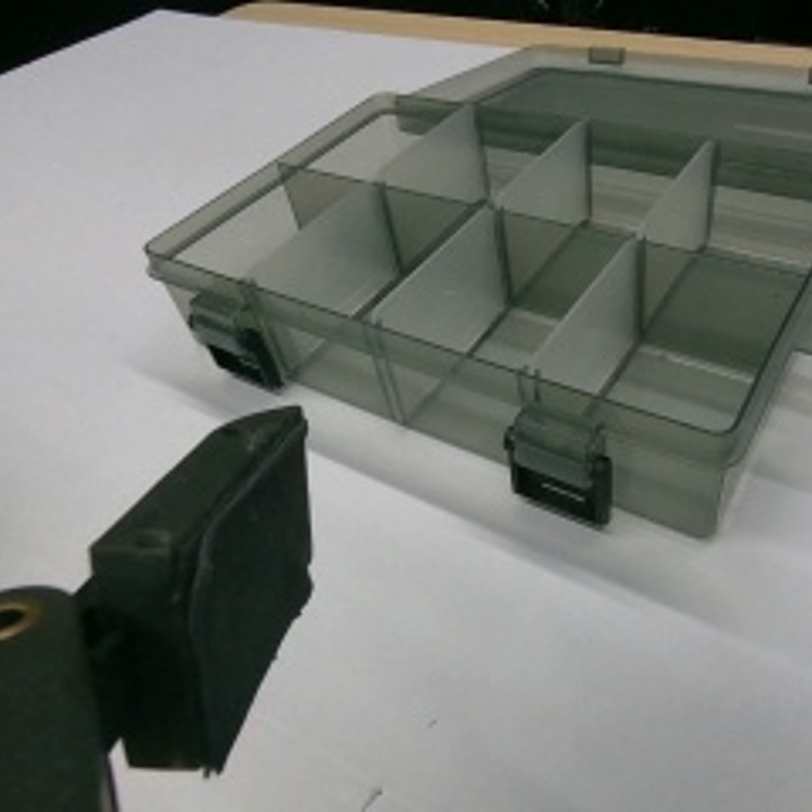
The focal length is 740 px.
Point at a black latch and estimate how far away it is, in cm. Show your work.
Pixel: (559, 468)
Edges: (508, 451), (610, 477)
Size in the image = √((610 - 508)² + (477 - 451)²) = 105 px
Physical size ≈ 2.6 cm
Depth = focal length · physical size / size in the image = 740 · 2.6 / 105 = 18.3 cm
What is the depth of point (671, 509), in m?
0.18
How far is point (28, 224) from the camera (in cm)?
34.7
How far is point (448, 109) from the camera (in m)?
0.30
